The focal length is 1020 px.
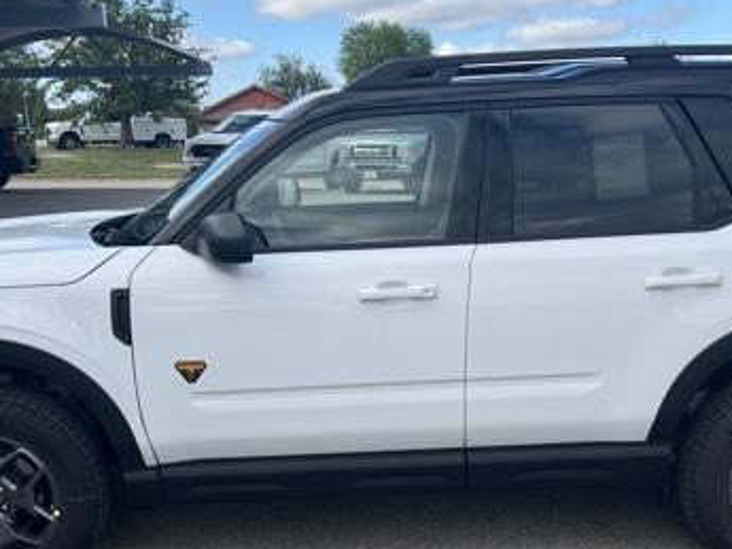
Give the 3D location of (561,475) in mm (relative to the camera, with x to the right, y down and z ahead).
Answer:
(724, 747, 3725)

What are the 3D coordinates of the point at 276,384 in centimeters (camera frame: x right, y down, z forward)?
(-31, 39, 359)

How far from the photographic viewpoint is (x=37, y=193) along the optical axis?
2376 centimetres

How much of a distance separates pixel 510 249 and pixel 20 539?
2043 mm

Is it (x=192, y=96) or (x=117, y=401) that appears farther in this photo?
(x=192, y=96)

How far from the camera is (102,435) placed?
12.4 feet

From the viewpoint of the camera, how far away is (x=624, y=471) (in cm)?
372

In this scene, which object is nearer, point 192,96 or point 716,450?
point 716,450

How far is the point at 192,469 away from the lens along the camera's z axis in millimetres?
3645

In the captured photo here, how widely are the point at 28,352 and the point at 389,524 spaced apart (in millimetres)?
1667

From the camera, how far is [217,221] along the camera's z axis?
3.44m

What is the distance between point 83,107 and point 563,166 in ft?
181

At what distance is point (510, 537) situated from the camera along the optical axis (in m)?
4.13

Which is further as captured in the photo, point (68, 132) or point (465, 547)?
point (68, 132)

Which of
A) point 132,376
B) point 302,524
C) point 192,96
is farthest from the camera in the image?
point 192,96

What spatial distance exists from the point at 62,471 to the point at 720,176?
259cm

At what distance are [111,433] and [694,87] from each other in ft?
8.08

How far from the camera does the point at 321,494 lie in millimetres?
3729

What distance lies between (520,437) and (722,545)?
85cm

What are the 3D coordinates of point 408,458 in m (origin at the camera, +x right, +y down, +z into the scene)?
(0.15, 0.67, 3.66)

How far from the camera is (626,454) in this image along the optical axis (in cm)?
369

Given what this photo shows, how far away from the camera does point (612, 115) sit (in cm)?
375

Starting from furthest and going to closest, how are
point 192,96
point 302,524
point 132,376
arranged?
1. point 192,96
2. point 302,524
3. point 132,376
